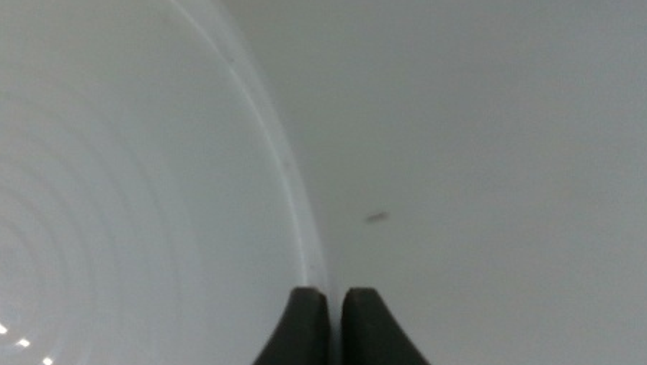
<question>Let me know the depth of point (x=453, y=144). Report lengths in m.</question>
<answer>0.194 m.</answer>
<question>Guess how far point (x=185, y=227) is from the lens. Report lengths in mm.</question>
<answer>The depth is 150 mm.</answer>
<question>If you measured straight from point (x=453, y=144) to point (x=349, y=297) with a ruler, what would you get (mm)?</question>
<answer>They're about 94 mm apart.</answer>
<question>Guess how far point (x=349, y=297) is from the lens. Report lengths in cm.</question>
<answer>Approximately 11.2 cm.</answer>
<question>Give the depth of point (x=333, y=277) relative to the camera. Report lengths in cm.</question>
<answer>20.6 cm.</answer>
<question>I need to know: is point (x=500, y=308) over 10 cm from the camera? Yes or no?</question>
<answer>yes</answer>
